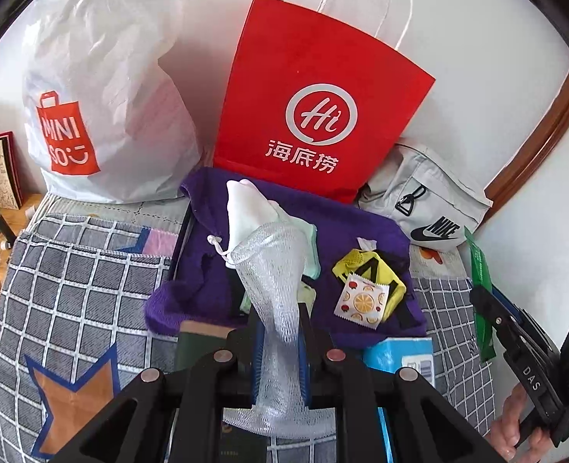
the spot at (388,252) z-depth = 36.8 centimetres
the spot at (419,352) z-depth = 22.5 centimetres
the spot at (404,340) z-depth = 23.0 centimetres
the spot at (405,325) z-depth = 28.7 centimetres
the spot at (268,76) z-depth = 21.5 centimetres
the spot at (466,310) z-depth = 40.0 centimetres
